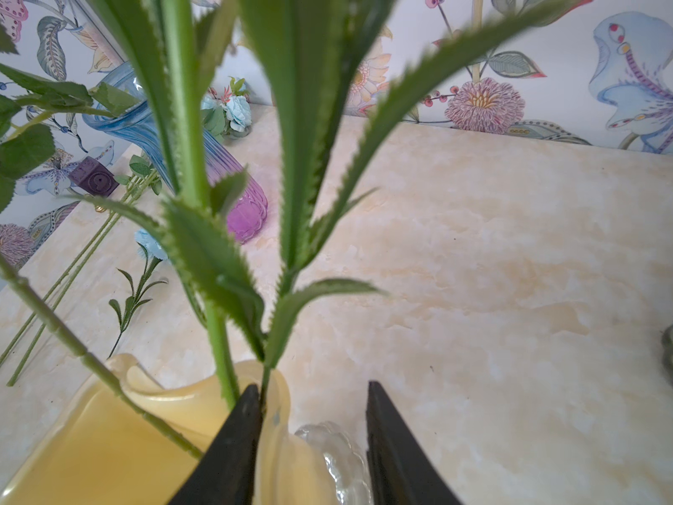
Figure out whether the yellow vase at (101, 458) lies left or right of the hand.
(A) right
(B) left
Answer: (B) left
